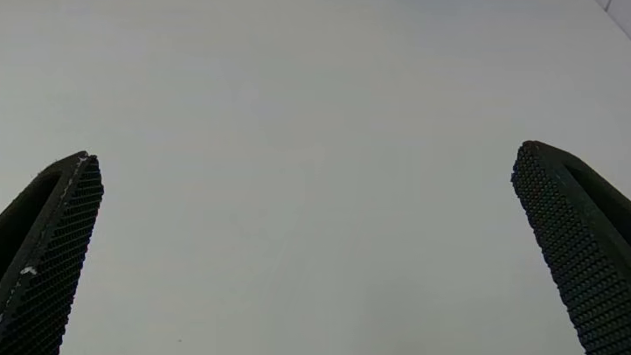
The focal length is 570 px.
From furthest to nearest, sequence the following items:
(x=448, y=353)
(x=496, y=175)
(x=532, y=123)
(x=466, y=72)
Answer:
(x=466, y=72) > (x=532, y=123) > (x=496, y=175) > (x=448, y=353)

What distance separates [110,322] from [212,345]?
0.046m

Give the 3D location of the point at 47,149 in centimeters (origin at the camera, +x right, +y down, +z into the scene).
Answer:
(-15.2, -1.6, 31.0)

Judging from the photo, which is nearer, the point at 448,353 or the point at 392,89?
the point at 448,353

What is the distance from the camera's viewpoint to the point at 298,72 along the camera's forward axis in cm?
37.6

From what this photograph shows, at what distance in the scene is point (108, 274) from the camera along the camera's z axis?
0.820ft

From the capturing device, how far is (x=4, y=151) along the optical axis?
0.307 meters

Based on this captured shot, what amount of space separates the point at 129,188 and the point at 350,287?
0.126 m

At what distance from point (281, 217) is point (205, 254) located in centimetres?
4.3

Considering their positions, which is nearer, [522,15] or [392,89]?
[392,89]

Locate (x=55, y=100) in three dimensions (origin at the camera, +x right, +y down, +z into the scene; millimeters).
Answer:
(-163, -48, 343)

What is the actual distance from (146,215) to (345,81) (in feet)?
0.524

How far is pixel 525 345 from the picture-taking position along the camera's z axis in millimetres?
238

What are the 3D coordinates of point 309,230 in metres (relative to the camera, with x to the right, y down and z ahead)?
(-0.004, 0.026, 0.276)

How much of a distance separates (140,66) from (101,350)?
0.211 meters

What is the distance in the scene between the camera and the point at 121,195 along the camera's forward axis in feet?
0.939

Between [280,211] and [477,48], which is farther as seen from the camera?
[477,48]

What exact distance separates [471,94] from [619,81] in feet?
0.328

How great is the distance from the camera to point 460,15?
0.439 m

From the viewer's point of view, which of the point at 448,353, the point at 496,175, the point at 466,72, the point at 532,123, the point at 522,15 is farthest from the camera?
the point at 522,15

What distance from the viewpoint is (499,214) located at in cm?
29.1

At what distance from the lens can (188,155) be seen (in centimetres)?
31.2

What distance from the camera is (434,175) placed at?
310mm
